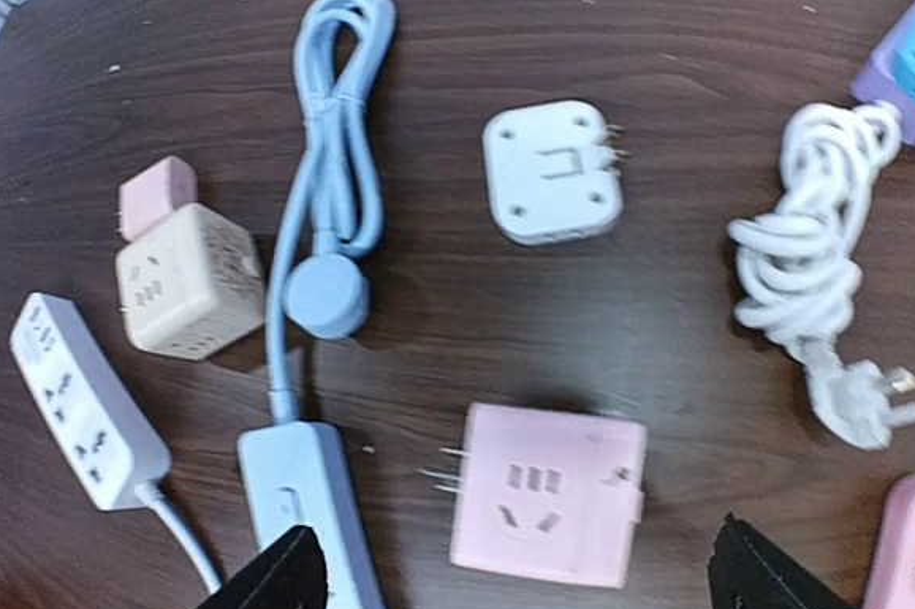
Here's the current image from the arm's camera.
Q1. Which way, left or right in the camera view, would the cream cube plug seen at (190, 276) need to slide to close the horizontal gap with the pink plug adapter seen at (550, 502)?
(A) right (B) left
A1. A

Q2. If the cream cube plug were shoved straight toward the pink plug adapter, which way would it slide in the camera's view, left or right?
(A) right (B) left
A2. A

